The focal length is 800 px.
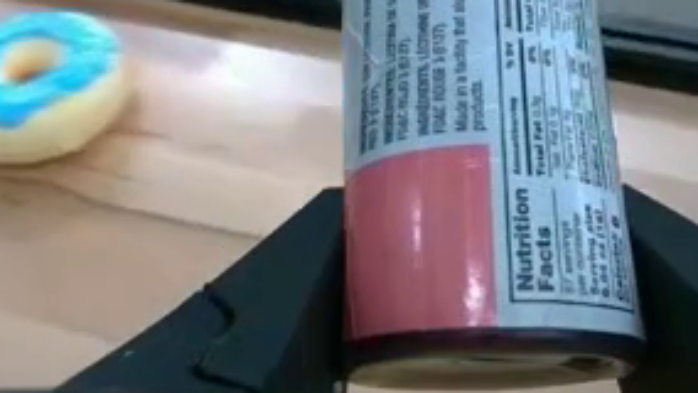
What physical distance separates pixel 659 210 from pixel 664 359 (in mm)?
19

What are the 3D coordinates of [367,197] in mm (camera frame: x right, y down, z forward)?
(2, 0, 89)

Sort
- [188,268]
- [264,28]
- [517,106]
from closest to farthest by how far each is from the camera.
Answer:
1. [517,106]
2. [188,268]
3. [264,28]

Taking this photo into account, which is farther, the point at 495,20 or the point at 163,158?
the point at 163,158

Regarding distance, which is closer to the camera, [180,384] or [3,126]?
[180,384]

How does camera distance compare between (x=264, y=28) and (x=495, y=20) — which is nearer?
(x=495, y=20)

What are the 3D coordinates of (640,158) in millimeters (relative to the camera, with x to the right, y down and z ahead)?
(124, -16, 332)

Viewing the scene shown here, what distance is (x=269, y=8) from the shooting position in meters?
0.409

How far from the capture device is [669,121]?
0.342 m

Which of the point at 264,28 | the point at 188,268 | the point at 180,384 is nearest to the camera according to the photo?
the point at 180,384

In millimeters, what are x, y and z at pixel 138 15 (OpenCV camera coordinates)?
(-111, -97, 427)

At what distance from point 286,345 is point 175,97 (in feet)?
1.084

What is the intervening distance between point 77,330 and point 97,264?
0.029 metres

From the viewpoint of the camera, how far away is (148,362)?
2.59 inches

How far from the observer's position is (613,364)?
0.085 metres

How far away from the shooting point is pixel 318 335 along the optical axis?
0.078 metres

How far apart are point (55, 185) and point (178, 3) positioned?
12.8 centimetres

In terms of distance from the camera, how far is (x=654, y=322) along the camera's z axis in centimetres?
8.5

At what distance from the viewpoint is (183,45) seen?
407 mm

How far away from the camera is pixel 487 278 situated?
79mm

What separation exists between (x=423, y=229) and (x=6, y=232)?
11.75 inches

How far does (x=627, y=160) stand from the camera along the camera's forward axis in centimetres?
33.1

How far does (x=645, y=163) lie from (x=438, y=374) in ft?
0.881
